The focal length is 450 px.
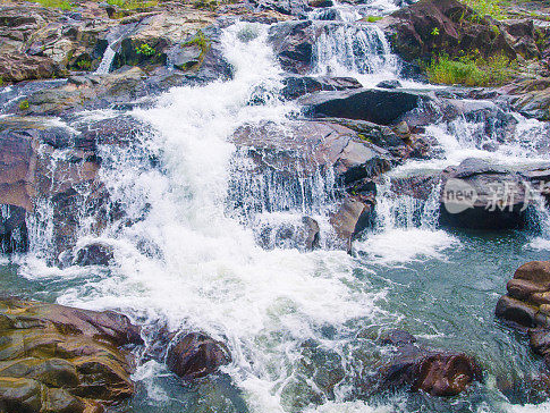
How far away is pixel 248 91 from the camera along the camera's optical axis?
11471 mm

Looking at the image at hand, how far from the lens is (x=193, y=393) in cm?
453

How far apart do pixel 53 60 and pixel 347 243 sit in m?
10.3

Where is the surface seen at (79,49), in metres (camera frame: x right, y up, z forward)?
(-6.06, 4.87, 13.48)

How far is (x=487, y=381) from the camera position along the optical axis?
488 centimetres

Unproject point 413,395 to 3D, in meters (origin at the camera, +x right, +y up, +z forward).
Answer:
(1.35, -1.86, 4.63)

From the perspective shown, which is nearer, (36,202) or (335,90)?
(36,202)

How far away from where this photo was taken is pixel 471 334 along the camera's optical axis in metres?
5.66

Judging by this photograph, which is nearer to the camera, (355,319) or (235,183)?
(355,319)

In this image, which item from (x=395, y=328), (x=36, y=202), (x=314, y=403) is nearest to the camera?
(x=314, y=403)

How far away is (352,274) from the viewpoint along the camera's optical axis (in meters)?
6.94

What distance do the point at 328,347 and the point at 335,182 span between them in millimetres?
3871

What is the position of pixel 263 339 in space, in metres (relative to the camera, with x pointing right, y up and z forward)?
(-0.15, -1.54, 5.28)

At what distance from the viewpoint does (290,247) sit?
25.2 feet

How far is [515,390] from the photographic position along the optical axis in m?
4.78

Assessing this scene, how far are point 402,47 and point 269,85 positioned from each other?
583 cm

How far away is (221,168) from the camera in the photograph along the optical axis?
27.6 ft

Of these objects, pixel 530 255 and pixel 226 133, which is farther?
pixel 226 133

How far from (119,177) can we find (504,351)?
21.2 feet

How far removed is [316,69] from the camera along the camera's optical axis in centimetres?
1411

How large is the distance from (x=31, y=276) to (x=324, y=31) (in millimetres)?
11663

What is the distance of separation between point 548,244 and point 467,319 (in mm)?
3222

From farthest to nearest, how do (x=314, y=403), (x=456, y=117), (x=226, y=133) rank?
(x=456, y=117)
(x=226, y=133)
(x=314, y=403)
